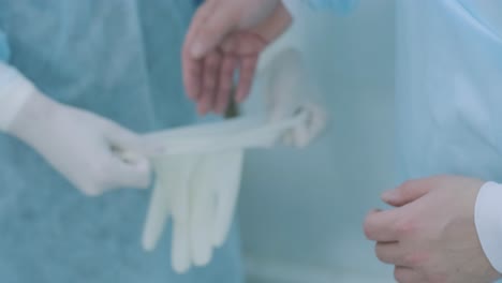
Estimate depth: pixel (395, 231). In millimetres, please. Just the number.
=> 724
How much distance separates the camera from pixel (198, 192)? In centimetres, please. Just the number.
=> 91
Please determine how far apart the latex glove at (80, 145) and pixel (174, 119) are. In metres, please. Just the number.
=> 0.19
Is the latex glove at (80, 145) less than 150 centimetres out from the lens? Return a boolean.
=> true
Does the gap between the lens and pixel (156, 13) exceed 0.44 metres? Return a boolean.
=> true
